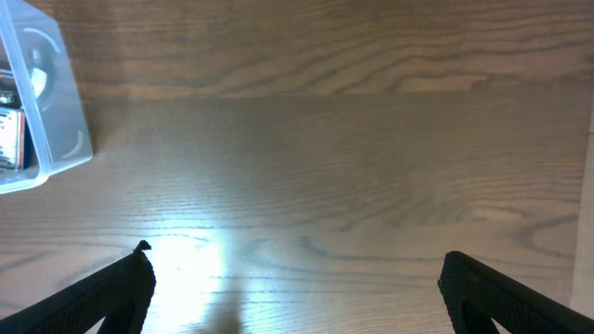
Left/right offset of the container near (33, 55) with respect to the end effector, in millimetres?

Left: 272 mm.

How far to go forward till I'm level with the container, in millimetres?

About 255 mm.

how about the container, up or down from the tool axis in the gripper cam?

Up.

